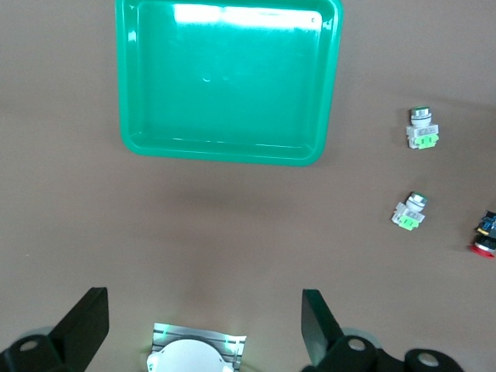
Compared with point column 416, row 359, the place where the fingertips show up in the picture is higher.
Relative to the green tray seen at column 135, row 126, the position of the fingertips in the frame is lower.
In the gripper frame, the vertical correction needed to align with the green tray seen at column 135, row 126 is 10.4 cm up.
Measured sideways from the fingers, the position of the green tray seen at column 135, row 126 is 14.3 cm left.
